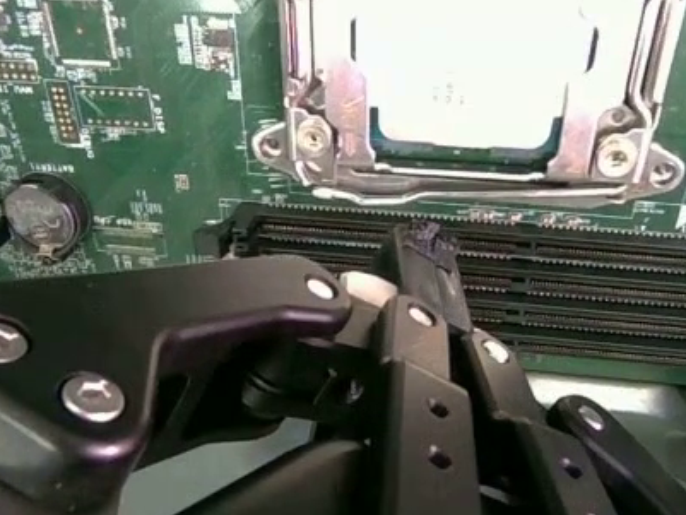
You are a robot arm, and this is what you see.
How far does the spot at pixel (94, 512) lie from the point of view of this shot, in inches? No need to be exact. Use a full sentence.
The spot at pixel (94, 512) appears at a camera distance of 3 inches.
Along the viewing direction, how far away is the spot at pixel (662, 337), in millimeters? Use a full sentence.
The z-distance from the camera to the spot at pixel (662, 337) is 176 millimeters.
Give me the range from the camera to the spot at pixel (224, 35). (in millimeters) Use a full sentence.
In camera coordinates, the spot at pixel (224, 35) has a depth of 161 millimeters.
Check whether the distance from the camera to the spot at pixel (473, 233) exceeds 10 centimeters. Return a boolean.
true
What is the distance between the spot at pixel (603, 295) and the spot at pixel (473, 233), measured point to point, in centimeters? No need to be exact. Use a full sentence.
The vector from the spot at pixel (603, 295) to the spot at pixel (473, 233) has a length of 4 centimeters.
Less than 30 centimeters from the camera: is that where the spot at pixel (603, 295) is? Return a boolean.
true
